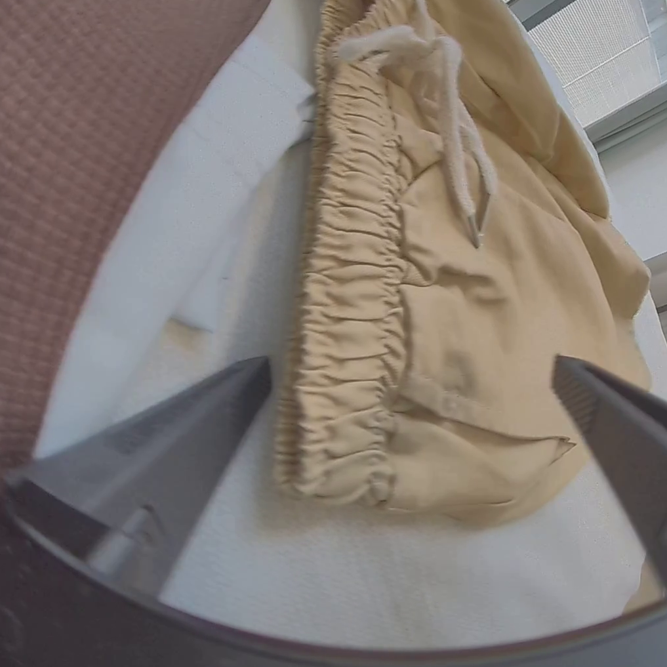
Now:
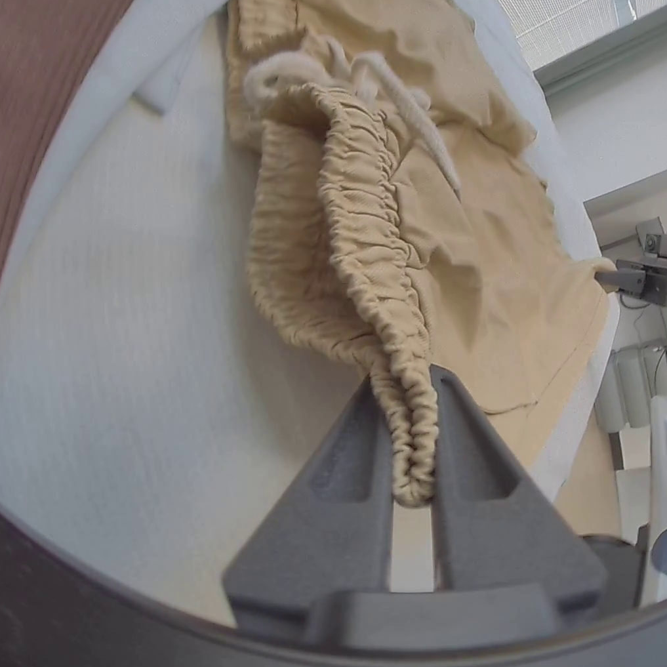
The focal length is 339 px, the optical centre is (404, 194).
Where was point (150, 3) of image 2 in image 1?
[174, 171]
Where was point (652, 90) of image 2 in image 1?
out of view
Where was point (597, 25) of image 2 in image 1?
[641, 80]
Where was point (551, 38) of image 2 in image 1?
[596, 95]
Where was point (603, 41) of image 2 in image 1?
[648, 96]
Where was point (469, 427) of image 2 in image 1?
on the gripper
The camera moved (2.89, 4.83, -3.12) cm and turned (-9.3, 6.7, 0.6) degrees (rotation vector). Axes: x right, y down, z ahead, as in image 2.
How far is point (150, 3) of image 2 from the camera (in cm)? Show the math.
Match in image 1: (174, 171)
Lens distortion: too large to triangulate
Depth by eye ≈ 8.4 cm
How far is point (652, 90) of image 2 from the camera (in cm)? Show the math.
Match in image 1: out of view, so can't triangulate
Depth by eye ≈ 168.4 cm
